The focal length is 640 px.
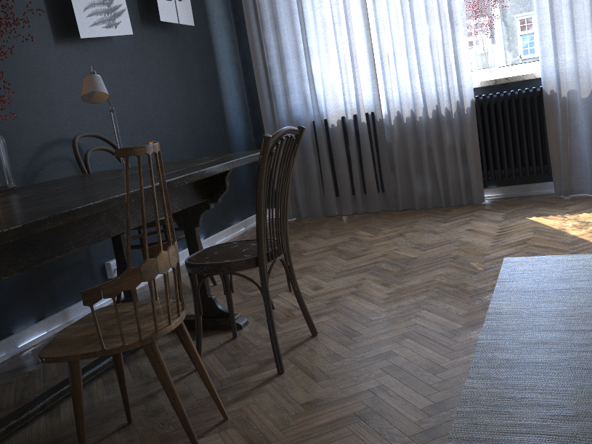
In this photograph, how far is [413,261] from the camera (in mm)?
3332

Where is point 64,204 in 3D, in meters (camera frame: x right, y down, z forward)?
(-0.62, -0.05, 1.72)

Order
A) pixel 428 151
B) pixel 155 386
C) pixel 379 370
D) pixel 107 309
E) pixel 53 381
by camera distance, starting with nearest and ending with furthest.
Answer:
pixel 107 309
pixel 379 370
pixel 155 386
pixel 53 381
pixel 428 151

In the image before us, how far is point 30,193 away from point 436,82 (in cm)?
295

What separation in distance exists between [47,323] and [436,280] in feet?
6.06

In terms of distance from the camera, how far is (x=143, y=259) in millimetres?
3526

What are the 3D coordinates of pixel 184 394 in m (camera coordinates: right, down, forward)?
(-0.37, 0.58, 2.16)

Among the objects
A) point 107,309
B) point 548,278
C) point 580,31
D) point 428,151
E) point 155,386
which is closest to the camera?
point 107,309

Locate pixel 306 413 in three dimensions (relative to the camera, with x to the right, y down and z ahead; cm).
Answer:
(3, 56, 189)

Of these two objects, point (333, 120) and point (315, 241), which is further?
point (333, 120)

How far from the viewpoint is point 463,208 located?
444cm

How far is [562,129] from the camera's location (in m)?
4.18

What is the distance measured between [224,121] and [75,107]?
5.24 feet

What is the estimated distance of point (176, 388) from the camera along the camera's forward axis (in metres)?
2.22

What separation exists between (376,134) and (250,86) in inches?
45.3

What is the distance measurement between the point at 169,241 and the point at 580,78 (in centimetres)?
332

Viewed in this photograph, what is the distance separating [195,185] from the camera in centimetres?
256

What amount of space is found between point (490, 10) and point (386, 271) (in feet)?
7.87

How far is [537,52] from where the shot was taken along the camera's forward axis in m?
4.52

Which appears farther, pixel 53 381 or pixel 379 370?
pixel 53 381

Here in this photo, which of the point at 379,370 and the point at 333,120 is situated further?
the point at 333,120

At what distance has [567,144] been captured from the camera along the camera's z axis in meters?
4.18

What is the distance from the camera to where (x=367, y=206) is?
16.0 feet
